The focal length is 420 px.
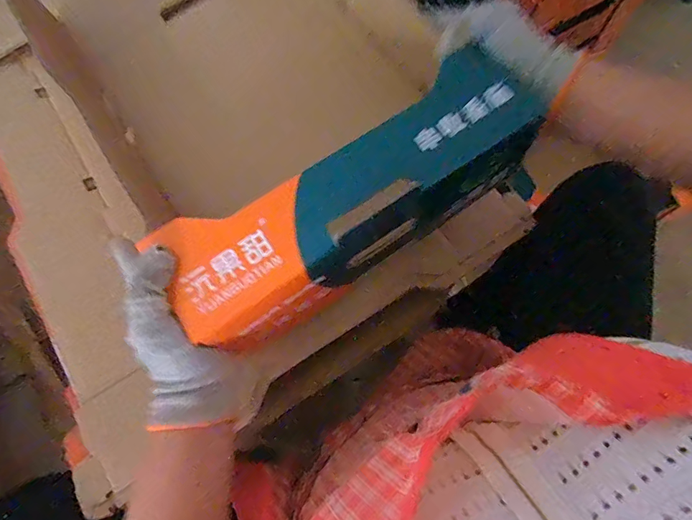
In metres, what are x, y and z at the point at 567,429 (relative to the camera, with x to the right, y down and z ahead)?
(0.103, 0.079, 0.197)

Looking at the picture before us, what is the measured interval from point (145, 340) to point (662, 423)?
27.7 centimetres

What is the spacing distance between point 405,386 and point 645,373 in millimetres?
264

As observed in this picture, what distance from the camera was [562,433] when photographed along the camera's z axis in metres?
0.20

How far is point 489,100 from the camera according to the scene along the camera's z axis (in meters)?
0.30

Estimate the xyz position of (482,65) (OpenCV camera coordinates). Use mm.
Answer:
(101, -144, 313)

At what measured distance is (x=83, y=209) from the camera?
1.508 feet

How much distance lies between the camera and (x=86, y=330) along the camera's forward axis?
0.41m

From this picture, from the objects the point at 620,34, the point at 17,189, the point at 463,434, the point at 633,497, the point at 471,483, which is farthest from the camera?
the point at 17,189

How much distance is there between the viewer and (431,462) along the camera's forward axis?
0.674ft

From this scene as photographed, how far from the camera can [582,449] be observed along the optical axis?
0.19 meters

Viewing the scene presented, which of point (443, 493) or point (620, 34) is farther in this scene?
point (620, 34)

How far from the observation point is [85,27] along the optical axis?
0.49 meters

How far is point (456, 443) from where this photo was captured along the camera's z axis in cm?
21.2

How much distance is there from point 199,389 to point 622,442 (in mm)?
242

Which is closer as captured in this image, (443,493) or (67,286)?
(443,493)

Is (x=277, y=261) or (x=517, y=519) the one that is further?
(x=277, y=261)

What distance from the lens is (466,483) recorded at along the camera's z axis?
0.621 ft

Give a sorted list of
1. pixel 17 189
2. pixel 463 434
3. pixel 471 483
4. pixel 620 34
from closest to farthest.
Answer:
pixel 471 483, pixel 463 434, pixel 620 34, pixel 17 189

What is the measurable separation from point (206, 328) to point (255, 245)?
64mm

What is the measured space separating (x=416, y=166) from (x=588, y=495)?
0.703 feet

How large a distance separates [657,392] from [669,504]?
0.05 m

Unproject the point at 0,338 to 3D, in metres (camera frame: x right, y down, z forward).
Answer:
(-0.354, 0.081, 0.433)
